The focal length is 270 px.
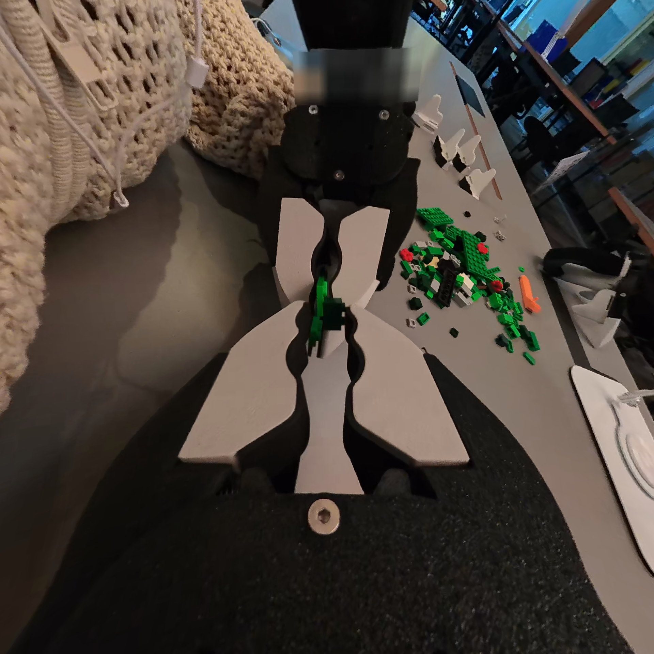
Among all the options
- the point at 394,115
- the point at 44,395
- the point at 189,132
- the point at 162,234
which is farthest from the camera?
the point at 189,132

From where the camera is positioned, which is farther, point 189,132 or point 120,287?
point 189,132

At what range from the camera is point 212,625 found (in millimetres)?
38

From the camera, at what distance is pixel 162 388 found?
0.477 feet

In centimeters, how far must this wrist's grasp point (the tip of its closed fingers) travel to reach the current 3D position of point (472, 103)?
123.2

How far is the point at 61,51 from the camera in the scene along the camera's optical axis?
7.7 cm

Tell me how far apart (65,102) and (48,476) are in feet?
0.458

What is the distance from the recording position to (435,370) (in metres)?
0.088

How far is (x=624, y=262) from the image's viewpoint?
0.403 metres

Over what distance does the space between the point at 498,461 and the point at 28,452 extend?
17.2 cm

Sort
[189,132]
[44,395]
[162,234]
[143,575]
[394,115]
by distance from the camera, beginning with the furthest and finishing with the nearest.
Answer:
[189,132] > [162,234] > [394,115] > [44,395] > [143,575]

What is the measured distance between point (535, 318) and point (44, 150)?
49.3 centimetres

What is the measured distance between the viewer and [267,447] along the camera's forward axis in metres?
0.066

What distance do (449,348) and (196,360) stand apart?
228mm

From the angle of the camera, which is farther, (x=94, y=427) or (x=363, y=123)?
(x=363, y=123)

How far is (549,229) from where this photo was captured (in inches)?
128.17

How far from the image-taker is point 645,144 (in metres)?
3.665

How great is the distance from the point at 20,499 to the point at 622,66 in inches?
289.56

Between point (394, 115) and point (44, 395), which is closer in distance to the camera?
point (44, 395)

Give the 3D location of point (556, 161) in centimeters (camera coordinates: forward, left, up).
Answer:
(272.4, -228.1, 164.2)

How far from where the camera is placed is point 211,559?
4.4 cm

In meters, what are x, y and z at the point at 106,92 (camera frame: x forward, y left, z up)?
(0.097, 0.078, 0.083)

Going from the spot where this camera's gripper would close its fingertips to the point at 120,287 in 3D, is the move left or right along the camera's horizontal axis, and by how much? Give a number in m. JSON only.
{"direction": "left", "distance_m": 0.118}

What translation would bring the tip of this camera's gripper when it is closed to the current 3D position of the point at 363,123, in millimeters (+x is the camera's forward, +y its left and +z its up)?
(10, -20, 104)

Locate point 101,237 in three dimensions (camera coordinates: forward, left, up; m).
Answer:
(0.163, 0.134, 0.053)

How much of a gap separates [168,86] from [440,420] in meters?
0.179

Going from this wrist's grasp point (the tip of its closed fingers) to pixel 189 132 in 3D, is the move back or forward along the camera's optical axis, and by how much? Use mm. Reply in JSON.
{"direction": "forward", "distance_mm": 78}
